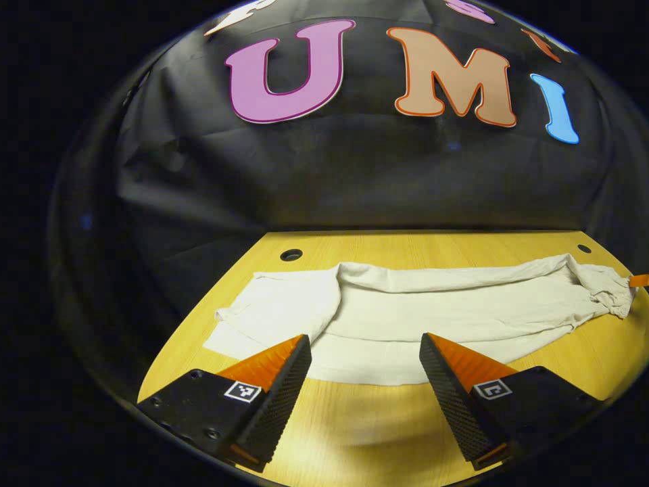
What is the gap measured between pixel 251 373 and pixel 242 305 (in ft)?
0.793

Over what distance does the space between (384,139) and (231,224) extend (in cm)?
46.8

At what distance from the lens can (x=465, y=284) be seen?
0.267 m

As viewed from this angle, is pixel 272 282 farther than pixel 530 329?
Yes

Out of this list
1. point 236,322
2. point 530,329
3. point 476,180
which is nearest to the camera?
point 530,329

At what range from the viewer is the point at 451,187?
390 millimetres

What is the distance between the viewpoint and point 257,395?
6.6 centimetres

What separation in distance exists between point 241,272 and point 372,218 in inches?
12.33

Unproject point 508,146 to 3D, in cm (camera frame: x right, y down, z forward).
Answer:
(38.7, -25.3, 29.9)

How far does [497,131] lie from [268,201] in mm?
570

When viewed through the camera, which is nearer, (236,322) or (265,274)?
(236,322)

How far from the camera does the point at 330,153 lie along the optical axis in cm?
42.0

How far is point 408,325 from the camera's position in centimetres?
22.8

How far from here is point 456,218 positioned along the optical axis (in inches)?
16.49

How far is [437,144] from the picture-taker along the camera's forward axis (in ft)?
1.166

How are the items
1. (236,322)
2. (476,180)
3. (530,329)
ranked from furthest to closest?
(476,180), (236,322), (530,329)

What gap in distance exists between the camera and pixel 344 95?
0.342 metres

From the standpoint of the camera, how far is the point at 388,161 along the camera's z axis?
0.403 meters

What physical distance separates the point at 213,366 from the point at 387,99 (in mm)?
570

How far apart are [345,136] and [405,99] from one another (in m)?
0.155

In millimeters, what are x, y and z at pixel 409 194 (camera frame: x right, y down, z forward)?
(178, -121, 427)

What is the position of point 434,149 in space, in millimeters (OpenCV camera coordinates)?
(216, -223, 363)

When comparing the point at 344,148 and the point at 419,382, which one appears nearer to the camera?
the point at 419,382
